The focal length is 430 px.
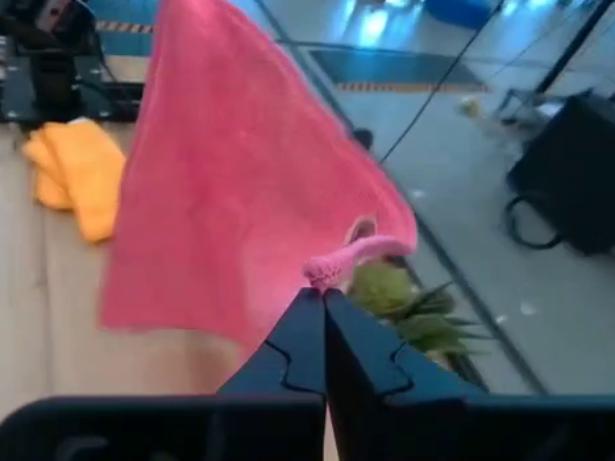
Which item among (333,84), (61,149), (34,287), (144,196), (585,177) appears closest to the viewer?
(144,196)

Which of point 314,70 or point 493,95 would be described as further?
point 493,95

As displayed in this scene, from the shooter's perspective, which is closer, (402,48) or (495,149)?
(495,149)

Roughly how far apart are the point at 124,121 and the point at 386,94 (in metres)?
2.717

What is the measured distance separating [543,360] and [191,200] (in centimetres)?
199.6

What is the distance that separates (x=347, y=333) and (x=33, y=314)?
407mm

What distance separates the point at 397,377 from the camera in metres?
0.064

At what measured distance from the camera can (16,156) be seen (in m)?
0.505

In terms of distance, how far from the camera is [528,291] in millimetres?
2075

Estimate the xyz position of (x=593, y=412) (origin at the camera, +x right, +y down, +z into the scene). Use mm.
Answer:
(24, 16, 38)

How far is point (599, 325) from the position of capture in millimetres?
2061

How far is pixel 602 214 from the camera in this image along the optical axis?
7.447 ft

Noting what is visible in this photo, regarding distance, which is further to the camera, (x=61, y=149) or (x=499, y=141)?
(x=499, y=141)

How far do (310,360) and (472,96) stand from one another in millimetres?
3820

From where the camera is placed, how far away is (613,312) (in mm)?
2158

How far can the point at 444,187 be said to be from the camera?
8.102 feet

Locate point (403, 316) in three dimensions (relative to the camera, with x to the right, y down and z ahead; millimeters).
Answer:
(90, 82, 410)

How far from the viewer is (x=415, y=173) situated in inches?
97.60

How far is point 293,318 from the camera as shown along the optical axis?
0.086 meters

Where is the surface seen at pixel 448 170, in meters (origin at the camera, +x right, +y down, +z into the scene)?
(0.840, -0.359, 2.604)

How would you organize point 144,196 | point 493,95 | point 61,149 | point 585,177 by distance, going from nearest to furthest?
point 144,196
point 61,149
point 585,177
point 493,95

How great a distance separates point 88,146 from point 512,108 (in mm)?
3693

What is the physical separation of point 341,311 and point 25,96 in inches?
24.30
